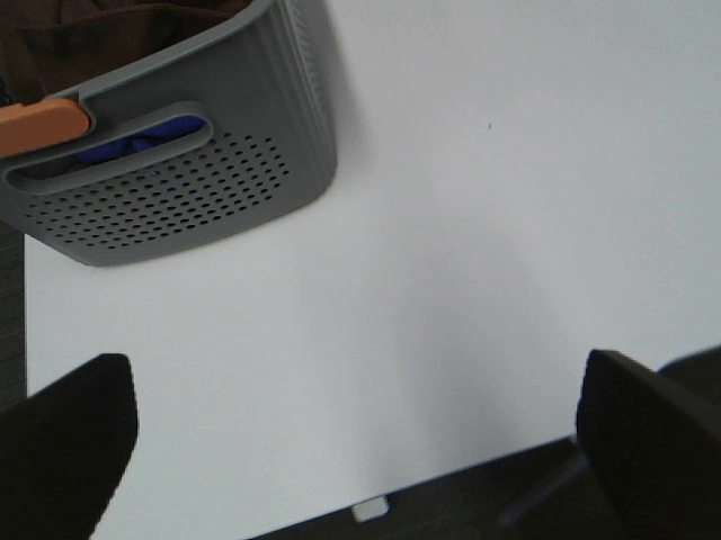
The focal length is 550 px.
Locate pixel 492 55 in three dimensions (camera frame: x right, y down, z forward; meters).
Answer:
(0.117, -0.165, 0.486)

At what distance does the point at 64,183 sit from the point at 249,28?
0.150m

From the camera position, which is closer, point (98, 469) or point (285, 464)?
point (98, 469)

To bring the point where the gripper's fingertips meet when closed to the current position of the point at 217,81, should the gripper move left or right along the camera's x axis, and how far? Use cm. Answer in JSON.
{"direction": "left", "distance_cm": 7.6}

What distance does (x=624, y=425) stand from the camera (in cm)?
10.4

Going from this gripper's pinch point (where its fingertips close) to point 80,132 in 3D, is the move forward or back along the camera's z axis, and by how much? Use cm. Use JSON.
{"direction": "forward", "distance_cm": 17.1}

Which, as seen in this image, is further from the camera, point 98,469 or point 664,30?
point 664,30

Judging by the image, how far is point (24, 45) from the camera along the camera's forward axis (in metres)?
0.402

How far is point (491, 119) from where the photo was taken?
0.456 metres

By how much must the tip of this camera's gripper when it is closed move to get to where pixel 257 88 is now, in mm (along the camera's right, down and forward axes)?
(-58, -122, 199)

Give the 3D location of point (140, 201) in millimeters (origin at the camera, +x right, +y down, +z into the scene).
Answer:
(-146, -29, 374)

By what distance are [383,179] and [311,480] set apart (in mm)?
230

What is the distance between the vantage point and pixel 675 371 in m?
0.350

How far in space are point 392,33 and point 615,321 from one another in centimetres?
32.0

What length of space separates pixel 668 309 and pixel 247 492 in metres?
0.300

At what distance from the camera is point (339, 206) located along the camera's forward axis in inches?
17.56

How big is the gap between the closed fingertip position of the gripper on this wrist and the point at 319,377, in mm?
277

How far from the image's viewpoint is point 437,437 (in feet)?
1.177

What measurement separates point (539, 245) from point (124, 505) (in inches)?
13.28

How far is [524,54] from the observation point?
18.92 inches

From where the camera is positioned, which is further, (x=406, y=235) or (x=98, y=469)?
(x=406, y=235)

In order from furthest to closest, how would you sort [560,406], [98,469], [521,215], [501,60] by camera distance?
[501,60] → [521,215] → [560,406] → [98,469]

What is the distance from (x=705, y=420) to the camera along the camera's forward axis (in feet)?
0.289

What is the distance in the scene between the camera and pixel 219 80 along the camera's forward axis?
11.91 inches

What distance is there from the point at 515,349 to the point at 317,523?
17.4 cm

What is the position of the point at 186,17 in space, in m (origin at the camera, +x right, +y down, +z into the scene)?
(-0.121, -0.161, 0.395)

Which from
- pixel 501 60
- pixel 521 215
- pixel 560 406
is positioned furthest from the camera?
pixel 501 60
